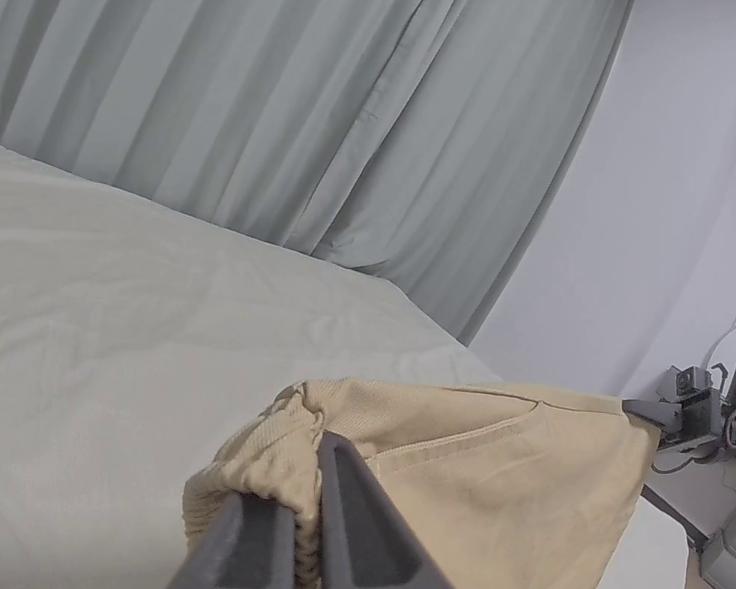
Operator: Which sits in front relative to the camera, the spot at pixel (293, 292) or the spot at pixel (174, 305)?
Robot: spot at pixel (174, 305)
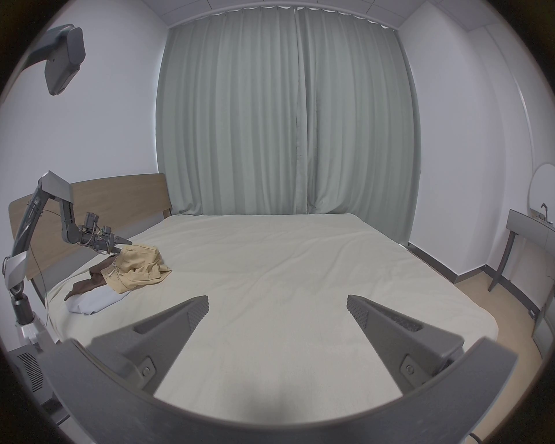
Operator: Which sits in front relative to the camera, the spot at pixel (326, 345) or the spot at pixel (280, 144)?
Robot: spot at pixel (326, 345)
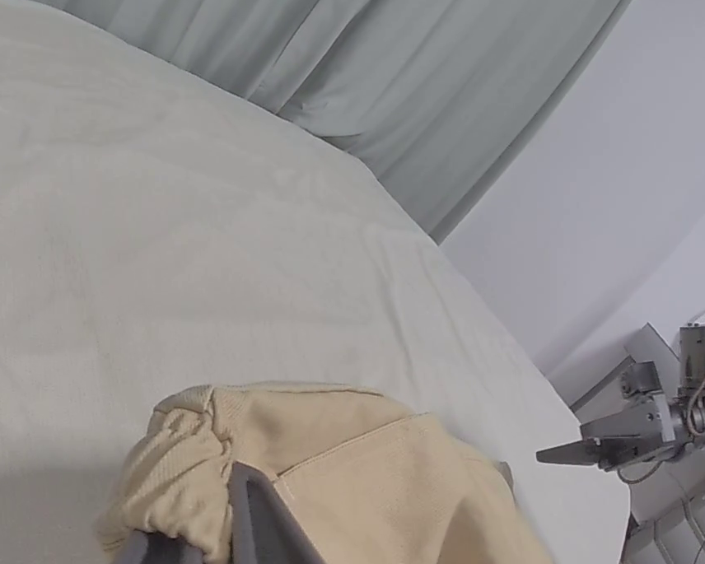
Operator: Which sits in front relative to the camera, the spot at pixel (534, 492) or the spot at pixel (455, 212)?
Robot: spot at pixel (534, 492)
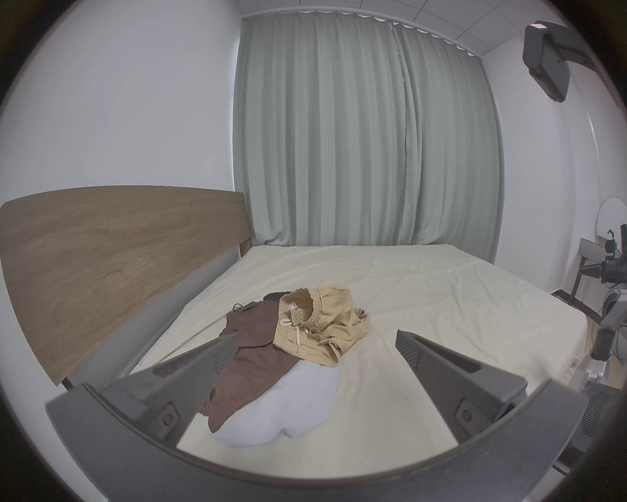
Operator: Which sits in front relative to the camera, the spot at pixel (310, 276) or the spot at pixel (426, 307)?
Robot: spot at pixel (426, 307)
